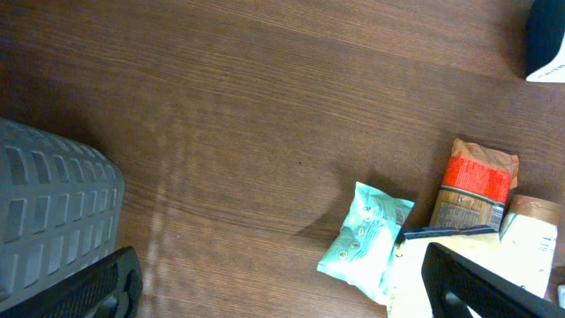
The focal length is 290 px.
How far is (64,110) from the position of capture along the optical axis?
1.197ft

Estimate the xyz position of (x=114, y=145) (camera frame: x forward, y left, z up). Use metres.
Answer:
(0.366, 0.218, 0.019)

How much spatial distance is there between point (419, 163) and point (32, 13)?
0.548 m

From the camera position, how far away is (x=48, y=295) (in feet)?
0.210

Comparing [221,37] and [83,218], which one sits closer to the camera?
[83,218]

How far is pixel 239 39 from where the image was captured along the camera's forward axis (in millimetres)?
383

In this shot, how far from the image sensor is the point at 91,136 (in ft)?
1.198

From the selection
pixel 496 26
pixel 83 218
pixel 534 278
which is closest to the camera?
pixel 83 218

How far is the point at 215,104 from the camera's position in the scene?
14.83 inches

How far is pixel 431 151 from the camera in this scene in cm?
39.0

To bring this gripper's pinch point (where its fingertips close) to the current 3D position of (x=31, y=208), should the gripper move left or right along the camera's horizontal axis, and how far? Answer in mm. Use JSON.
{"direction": "left", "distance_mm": 171}

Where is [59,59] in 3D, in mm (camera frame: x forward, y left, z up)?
(368, 291, 130)

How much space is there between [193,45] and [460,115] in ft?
1.233

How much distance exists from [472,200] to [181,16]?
0.443 meters

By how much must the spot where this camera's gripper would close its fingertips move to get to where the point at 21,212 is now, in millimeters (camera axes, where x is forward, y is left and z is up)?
(89, 169, 0)

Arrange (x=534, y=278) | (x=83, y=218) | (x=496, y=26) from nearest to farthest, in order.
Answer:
(x=83, y=218), (x=534, y=278), (x=496, y=26)

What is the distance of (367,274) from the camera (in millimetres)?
331

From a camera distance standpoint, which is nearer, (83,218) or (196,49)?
(83,218)

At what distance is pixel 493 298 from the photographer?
64 millimetres

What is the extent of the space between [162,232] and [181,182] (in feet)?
0.223

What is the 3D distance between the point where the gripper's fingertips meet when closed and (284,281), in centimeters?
30.2

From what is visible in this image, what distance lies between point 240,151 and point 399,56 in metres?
0.254

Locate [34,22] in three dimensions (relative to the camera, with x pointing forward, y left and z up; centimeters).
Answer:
(36.9, 32.4, 17.8)

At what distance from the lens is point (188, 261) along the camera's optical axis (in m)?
0.365

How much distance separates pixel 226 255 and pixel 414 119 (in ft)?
1.017

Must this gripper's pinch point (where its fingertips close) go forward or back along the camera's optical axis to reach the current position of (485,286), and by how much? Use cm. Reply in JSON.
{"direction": "back", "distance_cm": 2.8}
